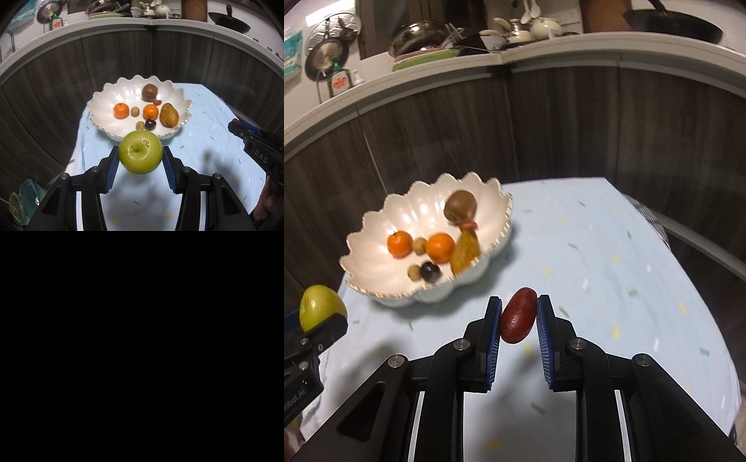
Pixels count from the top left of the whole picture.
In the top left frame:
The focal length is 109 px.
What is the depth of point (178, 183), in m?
0.063
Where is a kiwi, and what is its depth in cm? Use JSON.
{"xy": [150, 92], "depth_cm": 34.6}
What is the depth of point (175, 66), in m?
0.571
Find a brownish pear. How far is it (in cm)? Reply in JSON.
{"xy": [169, 115], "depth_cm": 26.7}
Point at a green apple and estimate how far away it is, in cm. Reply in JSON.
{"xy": [141, 152], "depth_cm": 9.8}
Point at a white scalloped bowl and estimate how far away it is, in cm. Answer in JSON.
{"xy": [104, 99], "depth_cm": 33.5}
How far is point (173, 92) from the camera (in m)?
0.344
